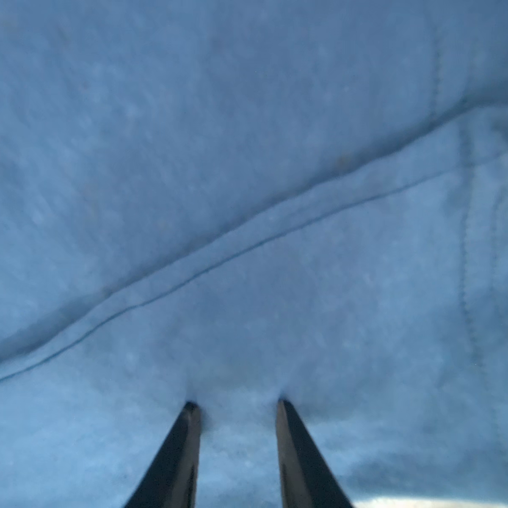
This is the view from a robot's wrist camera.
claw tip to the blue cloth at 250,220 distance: 0.063 meters
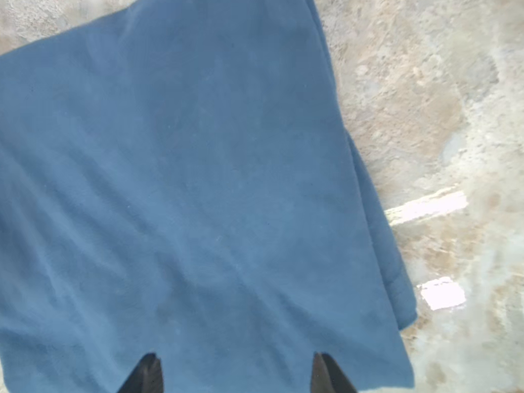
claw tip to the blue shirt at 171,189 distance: 0.109 meters
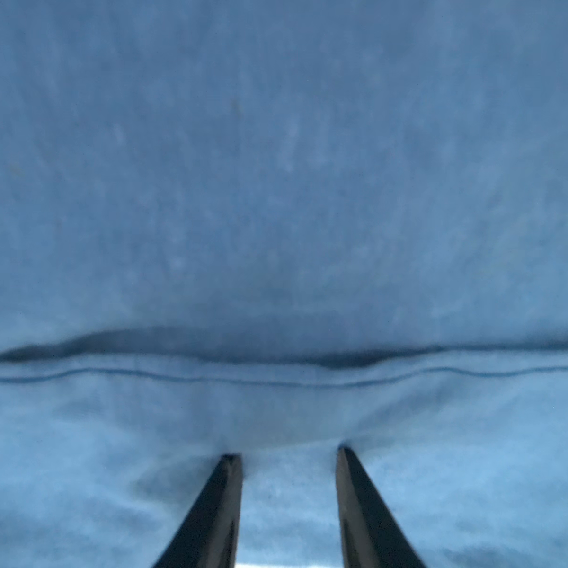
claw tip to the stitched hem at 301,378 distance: 0.033 meters
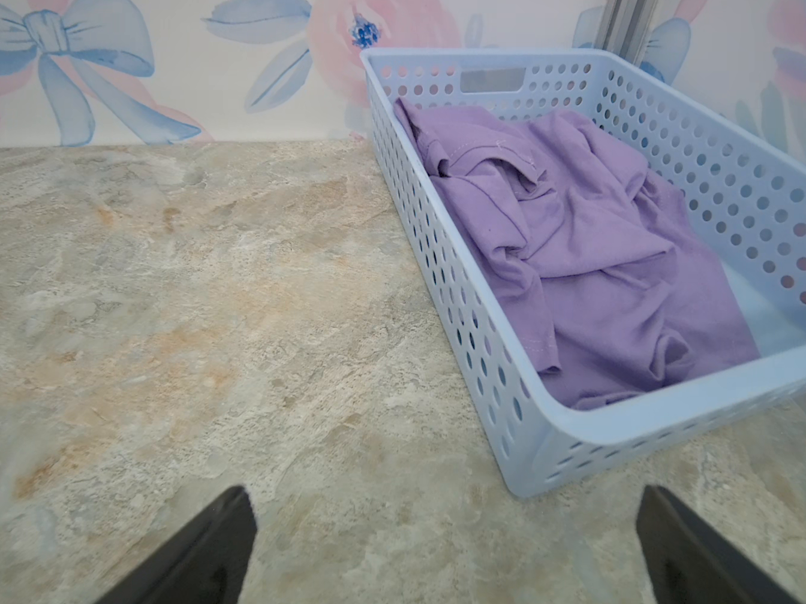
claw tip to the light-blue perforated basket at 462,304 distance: 0.110 meters
